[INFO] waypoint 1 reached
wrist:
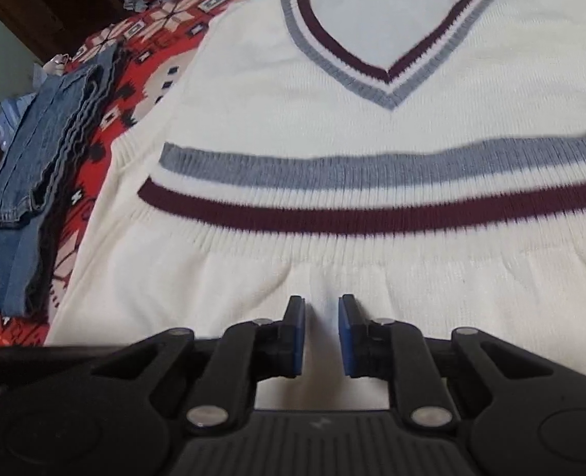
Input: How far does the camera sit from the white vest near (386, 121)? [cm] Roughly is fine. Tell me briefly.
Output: Depth: 20 centimetres.
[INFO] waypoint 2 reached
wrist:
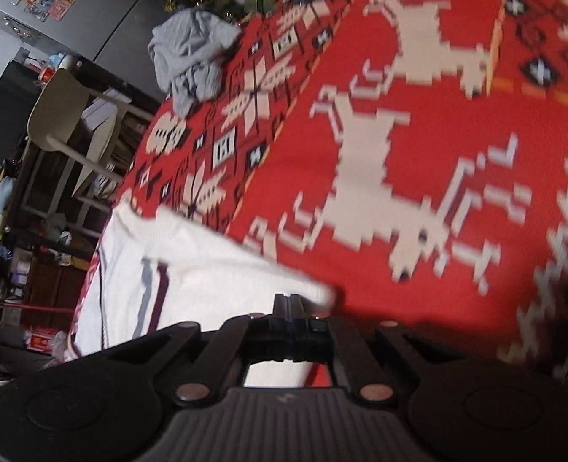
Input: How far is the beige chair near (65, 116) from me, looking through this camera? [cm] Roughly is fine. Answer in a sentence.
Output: The depth is 86 centimetres.
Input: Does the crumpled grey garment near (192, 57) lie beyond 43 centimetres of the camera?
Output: No.
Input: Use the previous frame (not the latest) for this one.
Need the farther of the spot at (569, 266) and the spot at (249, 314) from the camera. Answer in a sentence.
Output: My answer is the spot at (249, 314).
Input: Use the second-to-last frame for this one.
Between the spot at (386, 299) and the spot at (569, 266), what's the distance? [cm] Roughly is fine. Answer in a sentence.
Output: I get 8 centimetres.
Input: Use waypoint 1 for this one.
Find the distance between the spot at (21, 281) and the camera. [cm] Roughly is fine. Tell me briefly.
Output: About 25 centimetres.
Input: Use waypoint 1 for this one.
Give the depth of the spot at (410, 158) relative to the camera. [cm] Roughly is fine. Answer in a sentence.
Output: It's about 19 centimetres away.
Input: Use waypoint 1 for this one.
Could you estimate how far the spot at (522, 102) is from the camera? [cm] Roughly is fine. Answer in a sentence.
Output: It's roughly 17 centimetres from the lens.
